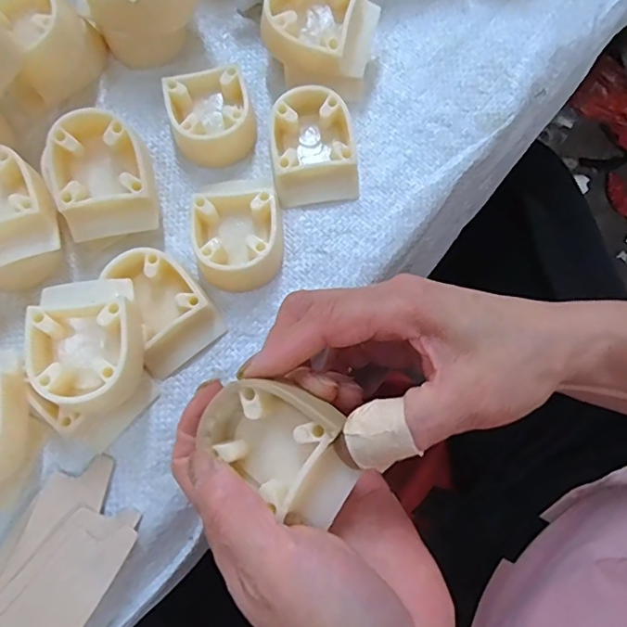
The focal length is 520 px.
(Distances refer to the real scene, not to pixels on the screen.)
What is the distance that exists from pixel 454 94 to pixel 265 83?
112mm

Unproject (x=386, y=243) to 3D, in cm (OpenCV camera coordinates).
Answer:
(4.0, -3.8, 28.6)

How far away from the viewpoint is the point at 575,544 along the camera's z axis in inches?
10.22

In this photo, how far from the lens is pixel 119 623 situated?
0.835 feet

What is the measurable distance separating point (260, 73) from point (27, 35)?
12.8 cm

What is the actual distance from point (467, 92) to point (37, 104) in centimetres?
25.2

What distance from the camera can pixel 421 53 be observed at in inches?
12.26

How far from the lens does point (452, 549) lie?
420 millimetres

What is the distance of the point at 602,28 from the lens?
1.066 feet

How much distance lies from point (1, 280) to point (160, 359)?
0.322 feet

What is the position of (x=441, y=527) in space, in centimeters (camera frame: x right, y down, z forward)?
(10.4, 17.5, 42.6)

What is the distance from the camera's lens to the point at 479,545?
0.416 metres

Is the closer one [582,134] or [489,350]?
[489,350]

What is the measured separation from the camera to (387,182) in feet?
0.972

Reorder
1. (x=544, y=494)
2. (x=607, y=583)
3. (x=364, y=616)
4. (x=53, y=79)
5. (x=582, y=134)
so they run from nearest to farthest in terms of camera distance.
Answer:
1. (x=364, y=616)
2. (x=607, y=583)
3. (x=53, y=79)
4. (x=544, y=494)
5. (x=582, y=134)

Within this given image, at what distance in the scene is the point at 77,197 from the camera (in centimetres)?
26.0

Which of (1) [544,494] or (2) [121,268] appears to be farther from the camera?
(1) [544,494]

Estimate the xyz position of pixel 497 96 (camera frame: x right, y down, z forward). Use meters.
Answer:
(0.108, -0.128, 0.307)

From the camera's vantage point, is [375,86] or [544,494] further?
[544,494]

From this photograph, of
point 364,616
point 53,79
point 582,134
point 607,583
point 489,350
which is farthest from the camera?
point 582,134

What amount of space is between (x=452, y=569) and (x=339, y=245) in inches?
11.36

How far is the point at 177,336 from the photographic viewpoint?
10.75 inches

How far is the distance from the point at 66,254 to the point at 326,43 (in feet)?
0.597
